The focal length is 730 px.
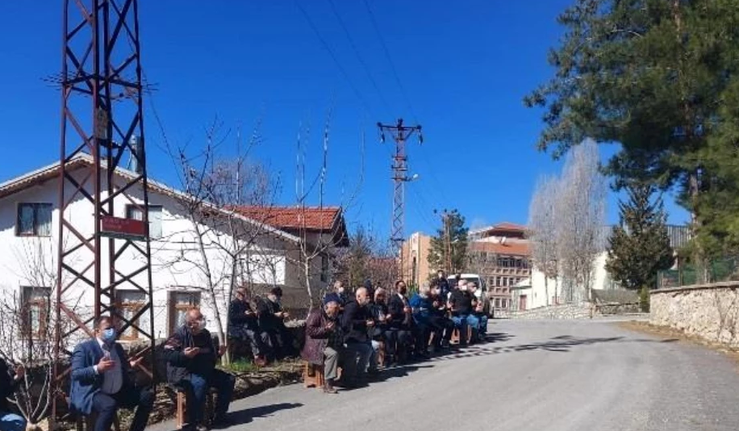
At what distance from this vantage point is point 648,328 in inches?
898

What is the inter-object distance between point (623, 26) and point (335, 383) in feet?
57.4

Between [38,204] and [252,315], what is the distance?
15.4m

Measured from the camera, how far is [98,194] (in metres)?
9.64

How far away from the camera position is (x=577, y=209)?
5642 cm

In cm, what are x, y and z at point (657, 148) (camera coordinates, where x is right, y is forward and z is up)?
(927, 2355, 217)

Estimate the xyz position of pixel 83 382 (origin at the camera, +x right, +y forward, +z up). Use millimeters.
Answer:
(-2968, 7641, -1740)

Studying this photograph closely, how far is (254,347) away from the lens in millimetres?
13152

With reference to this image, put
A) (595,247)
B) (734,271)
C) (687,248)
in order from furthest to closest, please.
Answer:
1. (595,247)
2. (687,248)
3. (734,271)

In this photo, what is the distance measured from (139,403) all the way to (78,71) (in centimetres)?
468

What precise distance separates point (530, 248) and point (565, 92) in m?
42.6

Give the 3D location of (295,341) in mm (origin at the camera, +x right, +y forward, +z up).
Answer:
(-1449, 14402, -2469)

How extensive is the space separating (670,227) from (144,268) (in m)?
43.8

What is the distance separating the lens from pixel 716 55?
1853cm

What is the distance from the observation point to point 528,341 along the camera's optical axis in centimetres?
1819

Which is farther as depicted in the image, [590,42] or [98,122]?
[590,42]

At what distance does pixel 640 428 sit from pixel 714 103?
15309 millimetres

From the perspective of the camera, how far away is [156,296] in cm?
2453

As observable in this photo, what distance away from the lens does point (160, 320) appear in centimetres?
2412

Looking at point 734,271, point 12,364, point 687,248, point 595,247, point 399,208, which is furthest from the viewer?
point 595,247

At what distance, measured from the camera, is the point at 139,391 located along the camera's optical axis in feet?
26.6

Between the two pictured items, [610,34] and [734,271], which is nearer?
[734,271]

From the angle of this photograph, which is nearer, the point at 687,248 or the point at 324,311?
the point at 324,311
